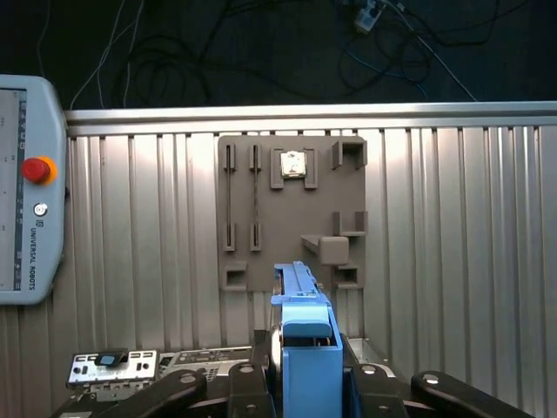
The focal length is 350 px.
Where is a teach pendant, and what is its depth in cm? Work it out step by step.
Location: (25, 192)
Edges: (33, 77), (33, 304)
Size in pixels = 304 - 77 = 227 px
Actual size ≈ 29.3 cm
Distance from the camera = focal length · actual size / size in pixels = 350 · 29.3 / 227 = 45.2 cm
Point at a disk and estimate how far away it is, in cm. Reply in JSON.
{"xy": [276, 349], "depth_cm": 12.2}
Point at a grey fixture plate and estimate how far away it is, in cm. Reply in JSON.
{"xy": [292, 209], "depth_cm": 48.3}
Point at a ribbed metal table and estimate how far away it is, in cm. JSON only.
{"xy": [452, 226], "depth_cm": 50.4}
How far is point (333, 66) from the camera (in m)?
1.348
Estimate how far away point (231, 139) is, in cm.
48.2
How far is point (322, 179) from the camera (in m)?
0.486
